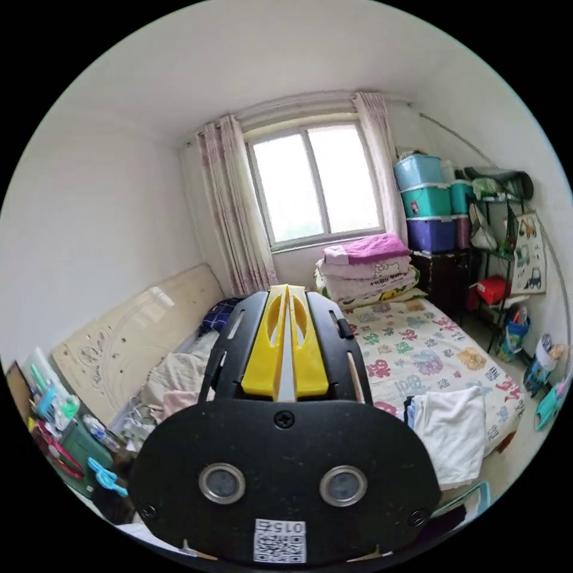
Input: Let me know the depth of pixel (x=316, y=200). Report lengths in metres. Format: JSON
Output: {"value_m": 2.82}
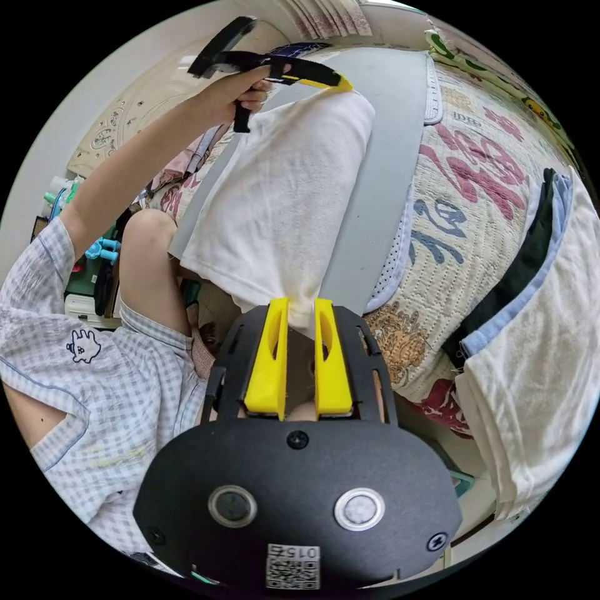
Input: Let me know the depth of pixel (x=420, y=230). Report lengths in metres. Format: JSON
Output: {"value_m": 0.26}
